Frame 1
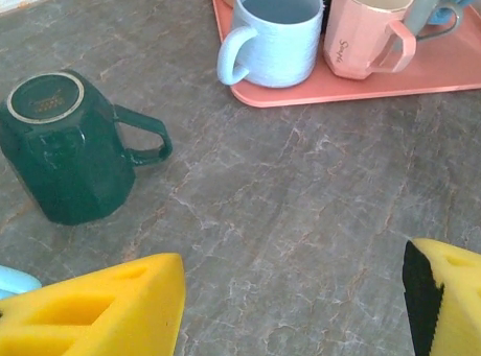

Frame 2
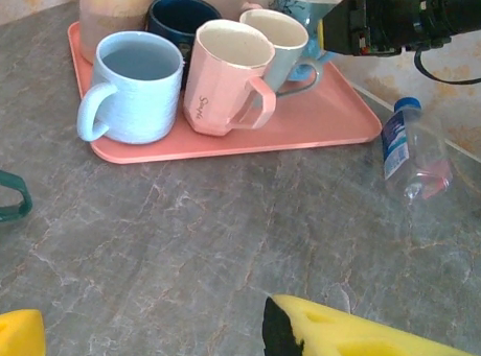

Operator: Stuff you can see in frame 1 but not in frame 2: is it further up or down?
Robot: down
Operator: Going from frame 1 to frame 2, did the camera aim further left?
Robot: no
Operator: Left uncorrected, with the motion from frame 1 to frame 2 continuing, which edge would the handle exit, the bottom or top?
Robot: bottom
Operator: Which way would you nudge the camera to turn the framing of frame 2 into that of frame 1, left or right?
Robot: left
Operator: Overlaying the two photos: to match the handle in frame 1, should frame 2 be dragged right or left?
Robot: right
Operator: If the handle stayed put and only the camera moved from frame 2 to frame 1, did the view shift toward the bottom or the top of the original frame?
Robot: the bottom
